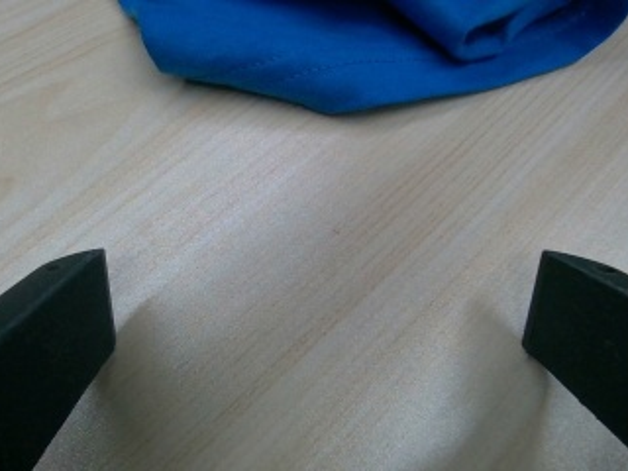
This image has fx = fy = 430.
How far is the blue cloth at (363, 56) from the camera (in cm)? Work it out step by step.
True size ≈ 13.2 cm
Edge pixels: (152, 56), (581, 56)
Apparent size = 581 − 152 = 429 px
Distance = focal length × true size / apparent size = 430 × 13.2 / 429 = 13.2 cm
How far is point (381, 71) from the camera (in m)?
0.122
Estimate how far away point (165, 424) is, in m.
0.089
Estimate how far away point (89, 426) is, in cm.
8.9
